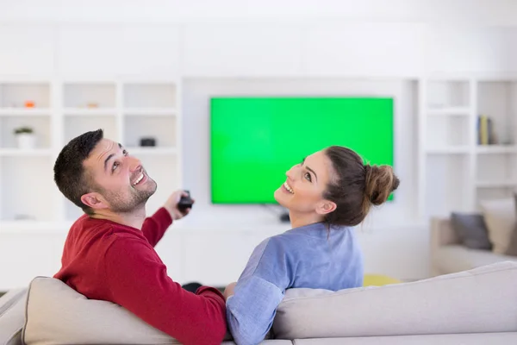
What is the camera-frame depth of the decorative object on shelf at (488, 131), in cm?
582.8
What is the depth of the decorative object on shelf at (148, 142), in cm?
563.7
